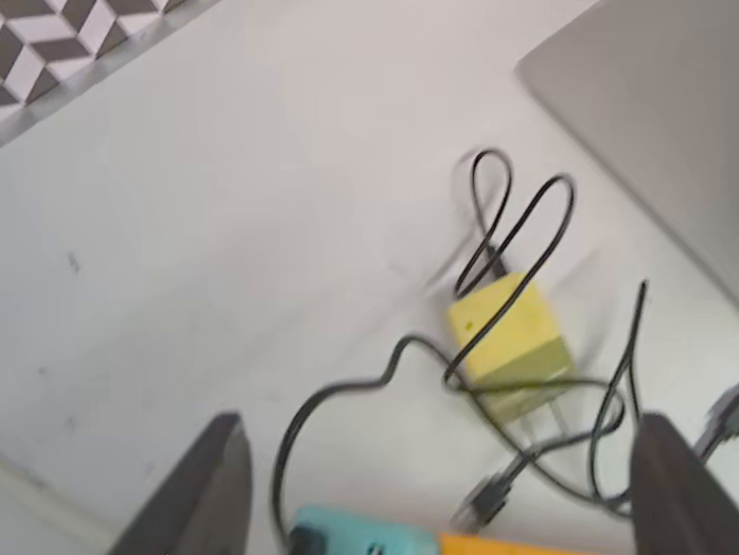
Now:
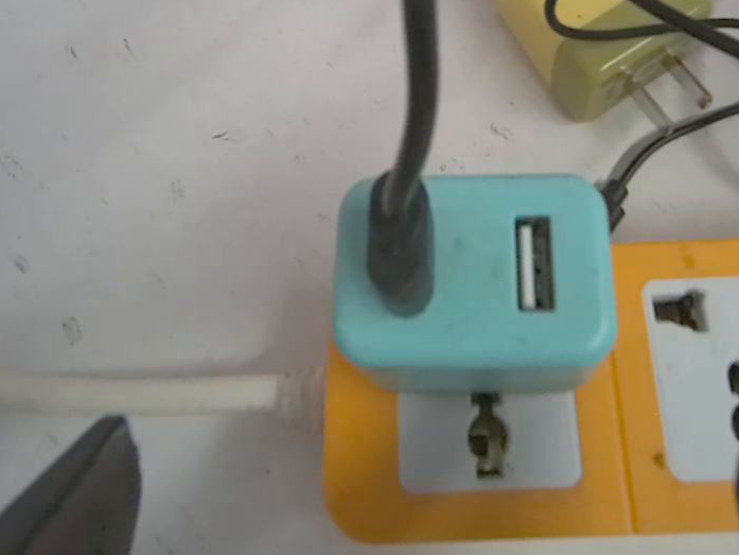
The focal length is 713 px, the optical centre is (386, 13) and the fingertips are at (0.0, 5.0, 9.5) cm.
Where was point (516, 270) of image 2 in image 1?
out of view
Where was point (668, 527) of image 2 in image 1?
out of view
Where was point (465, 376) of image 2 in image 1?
out of view
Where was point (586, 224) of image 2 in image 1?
[401, 554]
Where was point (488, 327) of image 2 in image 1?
out of view
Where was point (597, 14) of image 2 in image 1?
[485, 372]
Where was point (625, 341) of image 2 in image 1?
out of view
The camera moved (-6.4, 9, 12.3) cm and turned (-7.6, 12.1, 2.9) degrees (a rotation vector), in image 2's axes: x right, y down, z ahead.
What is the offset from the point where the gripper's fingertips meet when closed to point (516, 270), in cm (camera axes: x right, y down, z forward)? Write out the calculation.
Match in image 1: out of view, so can't triangulate
Depth: about 11.3 cm
Right of the camera: about 2.1 cm
Down from the camera: about 3.8 cm
Offset = (right, down, depth) - fingertips = (2.1, 3.8, 11.3) - (0.0, 5.0, 9.5) = (2.1, -1.2, 1.8) cm
Is that point where the fingertips would close? no
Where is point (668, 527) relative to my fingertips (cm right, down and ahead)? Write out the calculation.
Match in image 1: out of view, so can't triangulate
Depth: about 12.8 cm
Right of the camera: about 5.0 cm
Down from the camera: about 8.6 cm
Offset = (right, down, depth) - fingertips = (5.0, 8.6, 12.8) - (0.0, 5.0, 9.5) = (5.0, 3.6, 3.3) cm
Is that point where the fingertips would close? no
